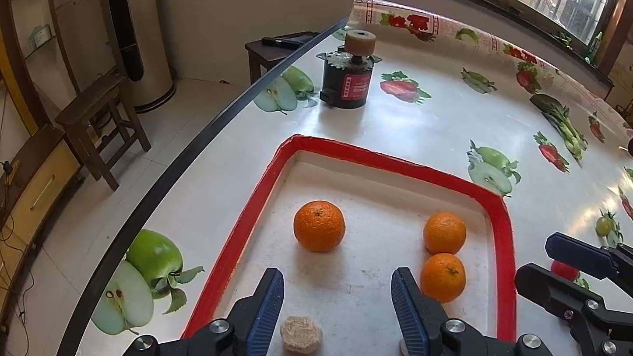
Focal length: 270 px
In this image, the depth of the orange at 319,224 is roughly 7.0 inches.
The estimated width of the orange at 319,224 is 1.4 inches.
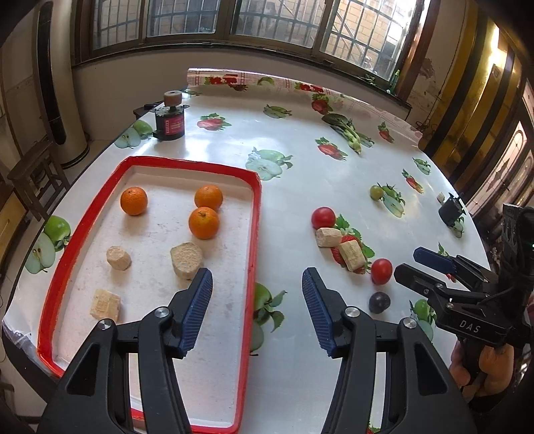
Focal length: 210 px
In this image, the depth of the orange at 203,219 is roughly 8.4 inches.
